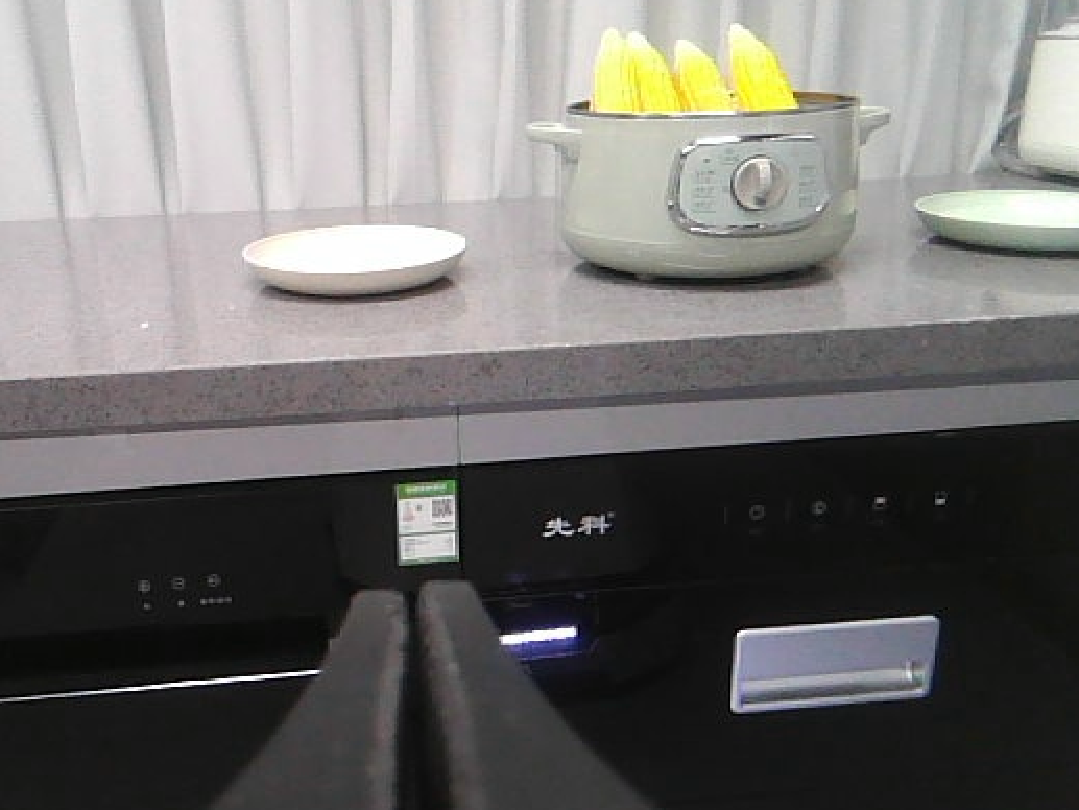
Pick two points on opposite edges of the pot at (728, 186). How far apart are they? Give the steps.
True size ≈ 23.4 cm
Edges: (561, 194), (857, 180)
Size in pixels = √((857 − 561)² + (194 − 180)²) = 296 px
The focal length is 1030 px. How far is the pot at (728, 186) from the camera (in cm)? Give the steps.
Distance = focal length × true size / size in pixels = 1030 × 23.4 / 296 = 81.4 cm
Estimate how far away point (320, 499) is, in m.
0.745
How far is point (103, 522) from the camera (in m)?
0.733
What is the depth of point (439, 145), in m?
1.299
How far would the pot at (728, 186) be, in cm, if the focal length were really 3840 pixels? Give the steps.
Distance = focal length × true size / size in pixels = 3840 × 23.4 / 296 = 303.6 cm
